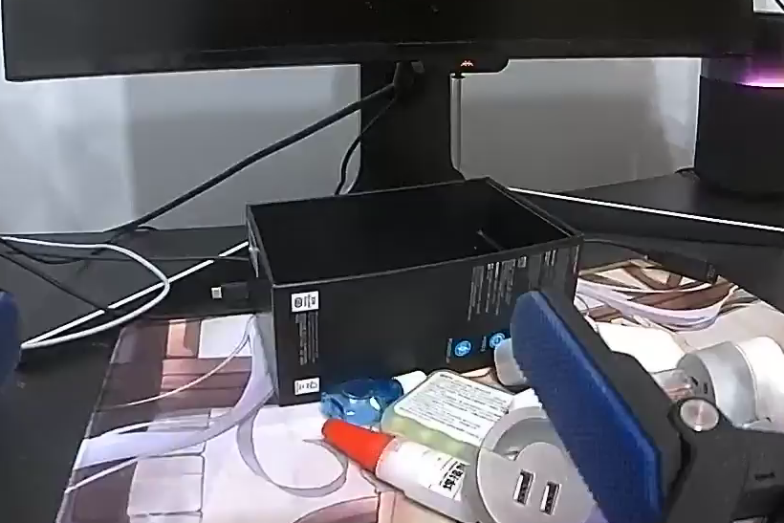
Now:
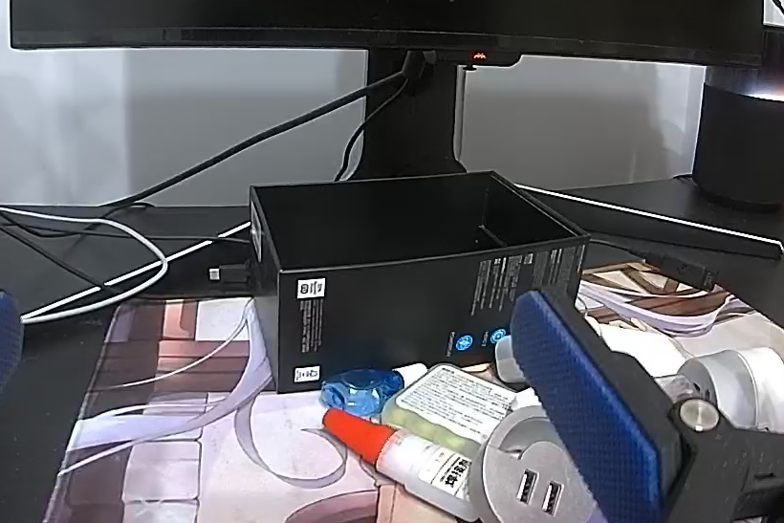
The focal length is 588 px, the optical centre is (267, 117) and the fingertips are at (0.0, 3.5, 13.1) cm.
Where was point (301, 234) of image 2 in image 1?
[295, 249]
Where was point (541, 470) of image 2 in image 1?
[538, 471]
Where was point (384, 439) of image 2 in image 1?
[383, 446]
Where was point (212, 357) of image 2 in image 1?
[215, 373]
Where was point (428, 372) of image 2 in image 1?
[427, 379]
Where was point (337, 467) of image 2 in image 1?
[337, 475]
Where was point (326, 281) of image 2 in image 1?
[319, 294]
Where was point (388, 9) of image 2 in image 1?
[380, 22]
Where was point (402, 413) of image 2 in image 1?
[401, 420]
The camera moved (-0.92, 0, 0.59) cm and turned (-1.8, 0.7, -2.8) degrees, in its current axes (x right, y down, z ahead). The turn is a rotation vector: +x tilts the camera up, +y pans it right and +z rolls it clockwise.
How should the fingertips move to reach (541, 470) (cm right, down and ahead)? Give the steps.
In image 1: (538, 471)
Lens distortion: too large to triangulate
Estimated depth ≈ 17.8 cm
Right of the camera ≈ 10.6 cm
Down from the camera ≈ 13.6 cm
From the fingertips = (right, down, depth) - fingertips = (10.6, 13.6, 17.8) - (0.0, 3.5, 13.1) = (10.6, 10.1, 4.7) cm
Would the fingertips close on that exact spot? no
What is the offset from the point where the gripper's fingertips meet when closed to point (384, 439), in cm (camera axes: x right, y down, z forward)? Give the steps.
In image 1: (383, 446)
Lens distortion: too large to triangulate
Estimated depth ≈ 21.9 cm
Right of the camera ≈ 5.0 cm
Down from the camera ≈ 13.7 cm
From the fingertips = (right, down, depth) - fingertips = (5.0, 13.7, 21.9) - (0.0, 3.5, 13.1) = (5.0, 10.2, 8.8) cm
Would the fingertips close on that exact spot? no
